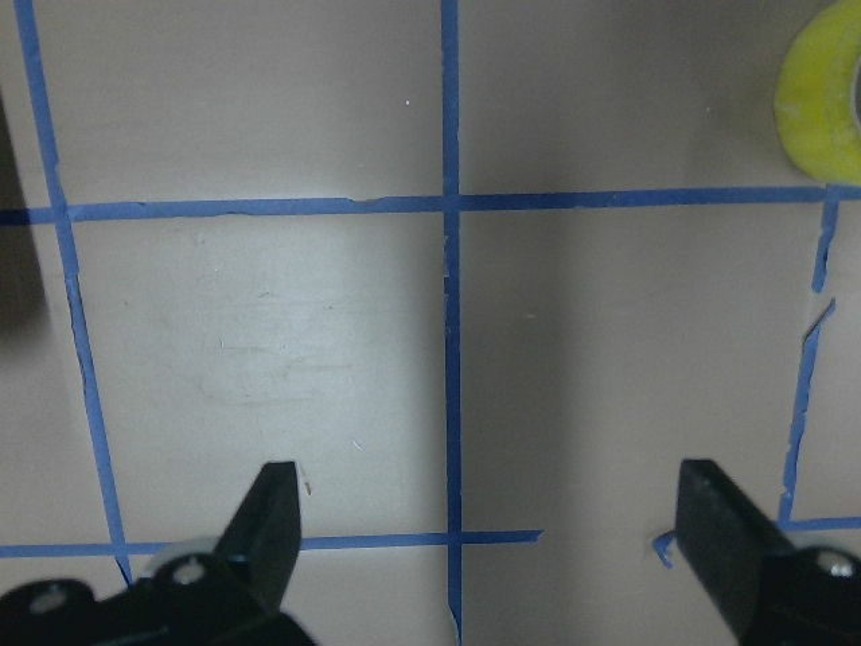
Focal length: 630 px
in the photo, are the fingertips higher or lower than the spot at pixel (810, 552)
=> Higher.
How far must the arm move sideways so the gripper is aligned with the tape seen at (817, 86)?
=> Right: 184 mm.
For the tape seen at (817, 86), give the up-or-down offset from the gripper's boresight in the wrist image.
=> Up: 124 mm.
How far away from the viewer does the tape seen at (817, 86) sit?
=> Roughly 335 mm.
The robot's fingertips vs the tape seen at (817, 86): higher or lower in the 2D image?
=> Lower.
